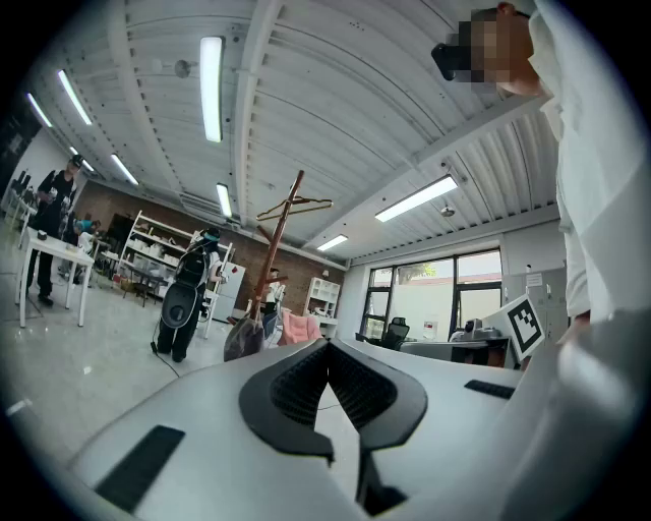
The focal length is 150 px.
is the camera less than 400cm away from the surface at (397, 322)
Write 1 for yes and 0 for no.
1

